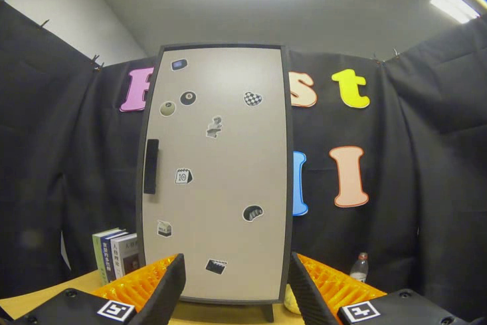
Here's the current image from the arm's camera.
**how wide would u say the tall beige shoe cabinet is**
About 36.8 centimetres

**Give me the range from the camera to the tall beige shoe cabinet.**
About 50.3 centimetres

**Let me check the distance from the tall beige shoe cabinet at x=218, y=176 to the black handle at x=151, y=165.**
About 16.6 centimetres

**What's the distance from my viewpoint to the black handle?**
About 49.0 centimetres

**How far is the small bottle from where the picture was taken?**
About 59.4 centimetres

